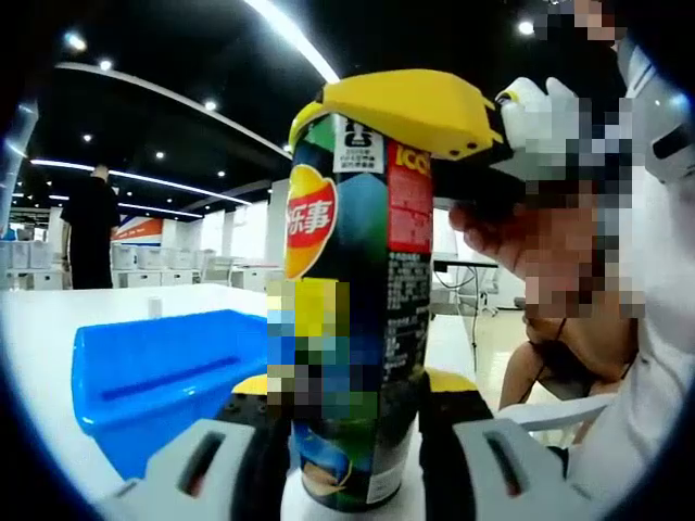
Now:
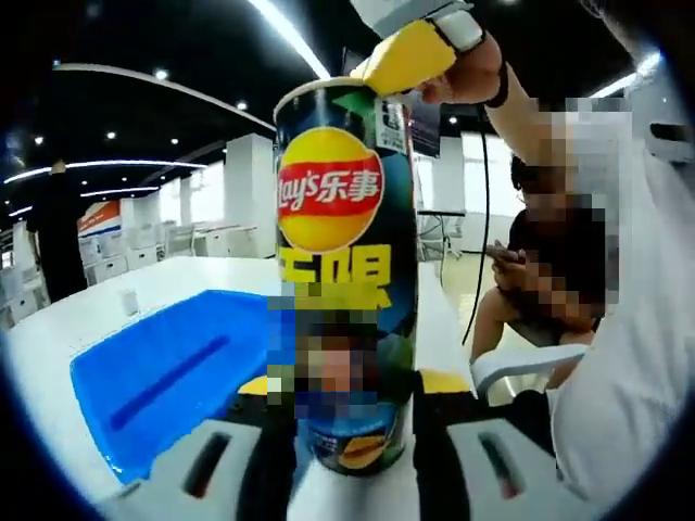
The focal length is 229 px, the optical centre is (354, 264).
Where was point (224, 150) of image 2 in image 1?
[269, 190]
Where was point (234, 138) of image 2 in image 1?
[279, 179]
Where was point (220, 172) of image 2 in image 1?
[264, 212]
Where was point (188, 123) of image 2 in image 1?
[235, 158]
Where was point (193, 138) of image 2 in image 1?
[239, 173]
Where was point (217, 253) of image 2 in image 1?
[253, 289]
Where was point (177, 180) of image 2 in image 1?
[221, 213]
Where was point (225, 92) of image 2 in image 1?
[272, 133]
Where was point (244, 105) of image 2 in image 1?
[291, 149]
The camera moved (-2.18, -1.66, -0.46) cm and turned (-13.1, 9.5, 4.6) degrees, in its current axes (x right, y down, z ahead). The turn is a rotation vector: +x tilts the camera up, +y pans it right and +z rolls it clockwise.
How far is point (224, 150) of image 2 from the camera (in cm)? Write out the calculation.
Same point in image 1: (269, 190)
Lens distortion: too large to triangulate
Depth by eye: about 388.8 cm
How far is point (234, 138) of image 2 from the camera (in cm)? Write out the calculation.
Same point in image 1: (279, 179)
Lens distortion: too large to triangulate
Depth by eye: about 375.8 cm
